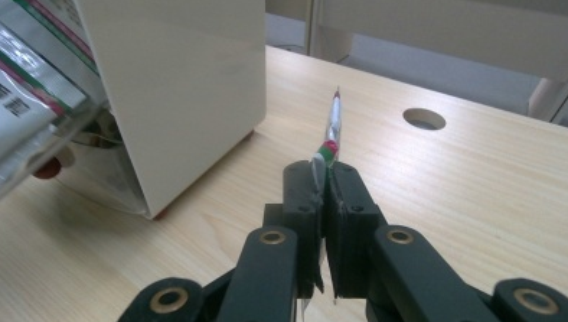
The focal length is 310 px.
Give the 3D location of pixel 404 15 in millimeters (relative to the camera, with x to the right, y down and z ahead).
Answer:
(527, -637, 1364)

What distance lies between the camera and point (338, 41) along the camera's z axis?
72.99 inches

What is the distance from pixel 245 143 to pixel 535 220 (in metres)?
0.261

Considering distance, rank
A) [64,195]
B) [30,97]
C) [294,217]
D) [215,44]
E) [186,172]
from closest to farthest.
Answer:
1. [294,217]
2. [30,97]
3. [215,44]
4. [186,172]
5. [64,195]

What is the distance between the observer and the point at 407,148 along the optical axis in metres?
0.320

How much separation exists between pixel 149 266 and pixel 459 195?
25.4 cm

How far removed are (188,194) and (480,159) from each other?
11.12 inches

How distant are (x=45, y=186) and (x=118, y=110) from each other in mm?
159

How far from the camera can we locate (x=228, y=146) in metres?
0.276

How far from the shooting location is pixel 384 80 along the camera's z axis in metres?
0.443

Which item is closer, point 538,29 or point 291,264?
point 291,264

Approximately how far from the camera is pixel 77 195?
25.7 centimetres

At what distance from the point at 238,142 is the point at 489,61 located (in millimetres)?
1401

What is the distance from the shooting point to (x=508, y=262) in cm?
22.0

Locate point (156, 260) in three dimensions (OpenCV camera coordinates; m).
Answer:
(-0.087, 0.068, 0.213)

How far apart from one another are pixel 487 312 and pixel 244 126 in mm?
254

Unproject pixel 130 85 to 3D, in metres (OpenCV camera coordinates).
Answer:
(-0.081, -0.039, 0.166)

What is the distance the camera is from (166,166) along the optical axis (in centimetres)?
21.3

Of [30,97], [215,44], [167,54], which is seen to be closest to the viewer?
[30,97]

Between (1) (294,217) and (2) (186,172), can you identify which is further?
(2) (186,172)

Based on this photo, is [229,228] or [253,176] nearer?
[229,228]

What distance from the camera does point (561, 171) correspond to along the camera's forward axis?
0.985 ft

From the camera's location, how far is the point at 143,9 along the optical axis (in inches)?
6.20
